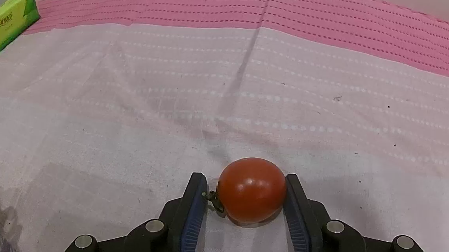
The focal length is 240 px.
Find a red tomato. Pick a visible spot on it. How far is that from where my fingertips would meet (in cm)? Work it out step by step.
Where the fingertips would meet: pixel (244, 185), depth ≈ 12.9 cm
Red tomato: pixel (250, 188), depth ≈ 9.7 cm
Forward = object depth − fingertip depth = 9.7 − 12.9 = -3.2 cm
Right of the fingertips ≈ 0.3 cm
Down from the fingertips ≈ -0.8 cm
Total distance = √(forward² + right² + down²) = √((-3.2)² + 0.3² + (-0.8)²) = 3.3 cm
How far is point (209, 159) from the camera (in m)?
0.14
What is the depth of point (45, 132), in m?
0.14
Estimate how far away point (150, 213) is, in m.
0.12
